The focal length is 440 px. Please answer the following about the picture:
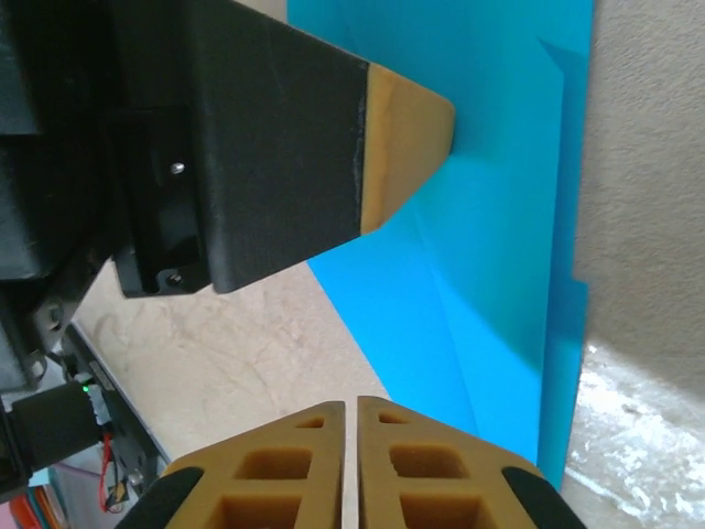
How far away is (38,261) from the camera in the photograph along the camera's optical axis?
6.0 centimetres

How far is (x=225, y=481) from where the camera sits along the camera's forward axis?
0.199ft

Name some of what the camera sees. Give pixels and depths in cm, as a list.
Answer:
- paper (497, 220): 11.4 cm

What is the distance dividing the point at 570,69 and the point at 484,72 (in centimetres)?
2.1

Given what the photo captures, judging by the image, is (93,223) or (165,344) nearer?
(93,223)

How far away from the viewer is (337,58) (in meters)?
0.08

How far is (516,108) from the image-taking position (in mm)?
105

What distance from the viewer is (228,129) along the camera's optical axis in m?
0.08

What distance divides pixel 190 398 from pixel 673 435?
0.842 feet

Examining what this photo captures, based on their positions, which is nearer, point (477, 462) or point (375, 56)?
point (477, 462)

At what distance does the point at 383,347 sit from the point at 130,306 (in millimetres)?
241

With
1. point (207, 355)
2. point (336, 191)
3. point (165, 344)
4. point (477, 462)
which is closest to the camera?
point (477, 462)

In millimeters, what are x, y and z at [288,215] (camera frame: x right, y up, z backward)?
(-12, 9, -88)

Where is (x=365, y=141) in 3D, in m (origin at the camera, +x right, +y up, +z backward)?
(0.003, 0.024, -0.087)

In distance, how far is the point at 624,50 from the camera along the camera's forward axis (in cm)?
8.8

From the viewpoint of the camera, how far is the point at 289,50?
74 millimetres

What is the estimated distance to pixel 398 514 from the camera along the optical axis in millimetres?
53

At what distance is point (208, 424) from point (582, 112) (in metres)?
0.26
